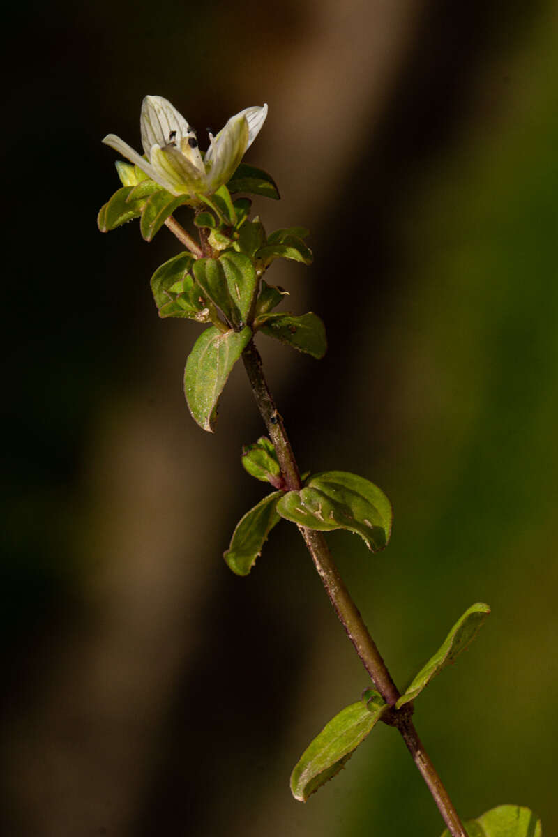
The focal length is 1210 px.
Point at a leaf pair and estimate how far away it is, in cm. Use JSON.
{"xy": [372, 711], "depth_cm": 13.7}
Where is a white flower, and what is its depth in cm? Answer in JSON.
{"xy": [185, 151], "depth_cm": 13.1}
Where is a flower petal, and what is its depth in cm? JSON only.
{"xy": [167, 130], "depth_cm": 14.5}
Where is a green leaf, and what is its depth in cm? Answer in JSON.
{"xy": [340, 507], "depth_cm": 13.3}
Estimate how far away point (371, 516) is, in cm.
13.5
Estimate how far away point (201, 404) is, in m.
0.125
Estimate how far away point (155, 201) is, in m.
0.127
